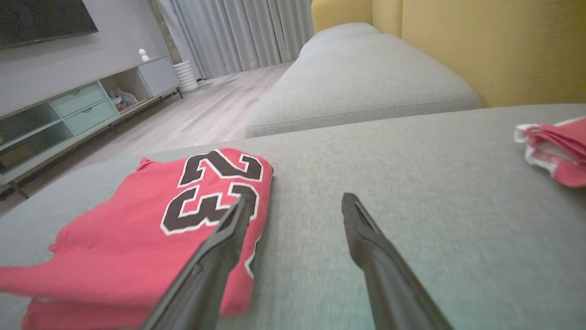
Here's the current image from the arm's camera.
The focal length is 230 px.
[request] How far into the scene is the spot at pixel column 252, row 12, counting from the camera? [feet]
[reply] 10 feet.
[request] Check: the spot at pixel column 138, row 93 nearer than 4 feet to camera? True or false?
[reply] False.
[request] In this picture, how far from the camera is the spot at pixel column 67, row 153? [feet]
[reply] 6 feet.
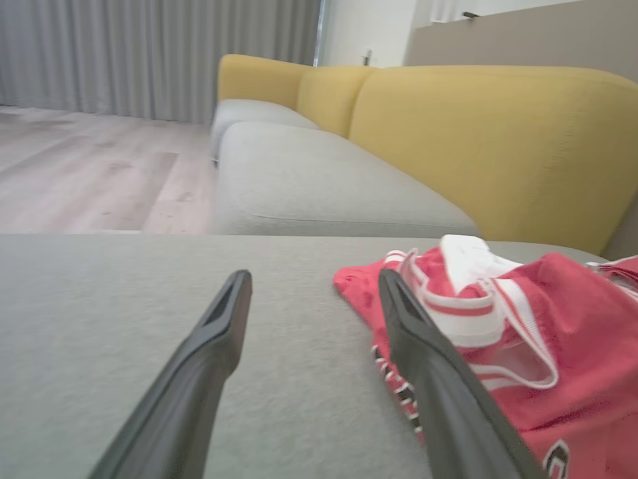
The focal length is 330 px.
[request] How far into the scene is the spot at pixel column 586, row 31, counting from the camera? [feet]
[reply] 3 feet.
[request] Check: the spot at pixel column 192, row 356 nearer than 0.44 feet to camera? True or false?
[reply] True.
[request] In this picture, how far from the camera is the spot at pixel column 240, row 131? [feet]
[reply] 4 feet.
